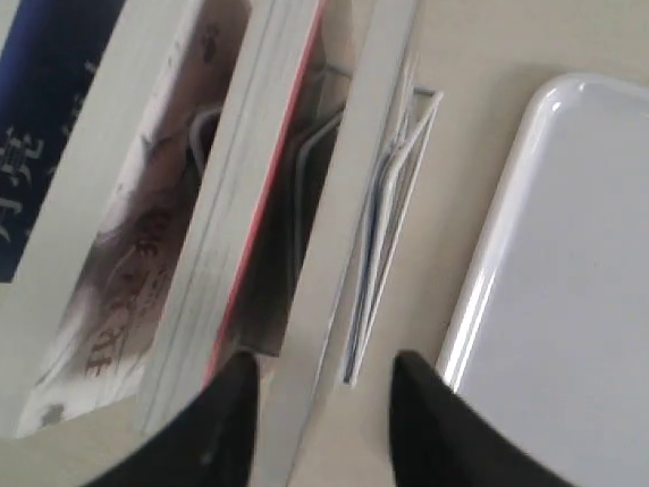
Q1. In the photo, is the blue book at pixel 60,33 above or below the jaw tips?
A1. Above

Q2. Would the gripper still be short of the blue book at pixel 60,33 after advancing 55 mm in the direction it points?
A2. Yes

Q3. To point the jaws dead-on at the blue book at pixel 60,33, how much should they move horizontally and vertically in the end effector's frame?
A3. Left 79 mm and up 72 mm

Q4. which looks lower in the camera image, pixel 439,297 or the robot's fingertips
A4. The robot's fingertips

